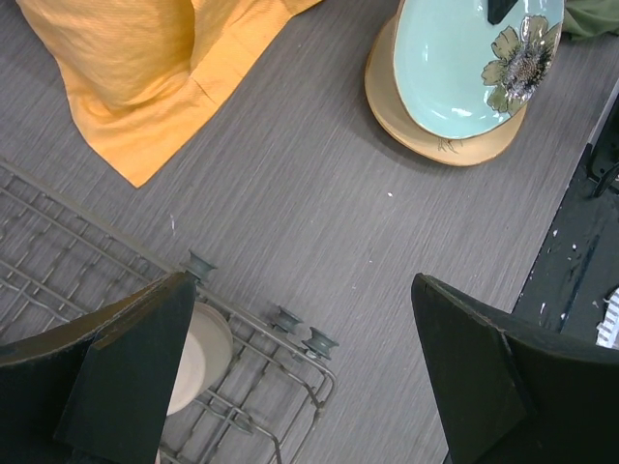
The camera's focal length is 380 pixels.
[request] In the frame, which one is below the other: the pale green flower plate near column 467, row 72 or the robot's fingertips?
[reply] the robot's fingertips
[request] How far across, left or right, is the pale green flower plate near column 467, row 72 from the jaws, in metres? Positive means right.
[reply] 0.171
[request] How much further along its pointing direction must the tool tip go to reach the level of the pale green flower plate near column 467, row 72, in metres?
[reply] 0.301
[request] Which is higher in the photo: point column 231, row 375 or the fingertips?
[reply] the fingertips
